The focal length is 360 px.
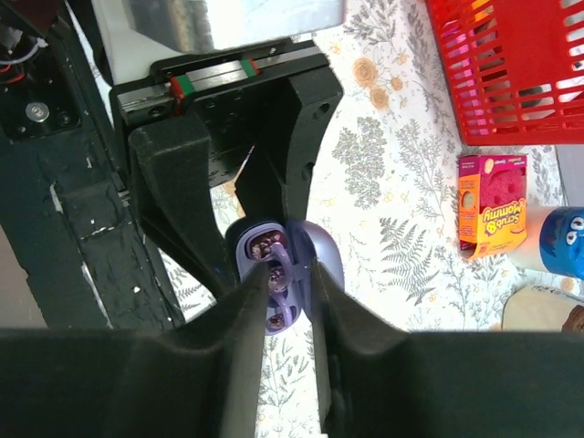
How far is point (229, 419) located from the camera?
6.5 cm

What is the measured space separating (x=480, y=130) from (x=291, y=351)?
42.2 cm

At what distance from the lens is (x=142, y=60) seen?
0.349 ft

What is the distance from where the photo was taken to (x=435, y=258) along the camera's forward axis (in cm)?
56.7

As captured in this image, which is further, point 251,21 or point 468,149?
point 468,149

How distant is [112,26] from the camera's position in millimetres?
92

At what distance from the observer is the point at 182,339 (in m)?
0.069

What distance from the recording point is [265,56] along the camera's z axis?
0.422 ft

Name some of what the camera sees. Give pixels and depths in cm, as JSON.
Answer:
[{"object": "case", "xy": [245, 240], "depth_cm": 15.8}]

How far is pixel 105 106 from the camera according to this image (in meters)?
0.386

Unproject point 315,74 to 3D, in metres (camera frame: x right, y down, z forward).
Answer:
(0.008, -0.055, 0.132)

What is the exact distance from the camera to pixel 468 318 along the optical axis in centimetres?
60.1

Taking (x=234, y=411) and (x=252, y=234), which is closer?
(x=234, y=411)

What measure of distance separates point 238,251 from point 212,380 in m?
0.110

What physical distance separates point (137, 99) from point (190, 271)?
0.315ft

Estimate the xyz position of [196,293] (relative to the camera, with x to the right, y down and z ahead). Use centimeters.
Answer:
(-11.6, 8.5, 43.5)

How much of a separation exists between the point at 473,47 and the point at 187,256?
49.5 cm

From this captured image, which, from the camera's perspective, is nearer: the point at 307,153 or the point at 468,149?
the point at 307,153
